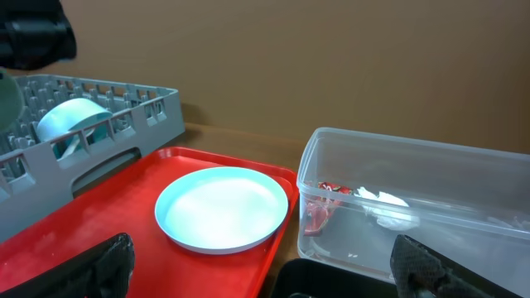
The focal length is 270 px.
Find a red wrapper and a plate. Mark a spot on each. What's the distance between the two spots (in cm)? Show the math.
Red wrapper: at (320, 207), depth ≈ 28.2 cm
Plate: at (221, 207), depth ≈ 39.6 cm
Gap across the image ≈ 12.4 cm
Depth gap = 39.6 − 28.2 = 11.4 cm
Distance = √(gap across the image² + depth gap²) = √(12.4² + 11.4²) = 16.8 cm
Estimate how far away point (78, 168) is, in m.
0.406
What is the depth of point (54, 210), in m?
0.376
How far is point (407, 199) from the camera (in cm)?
42.0
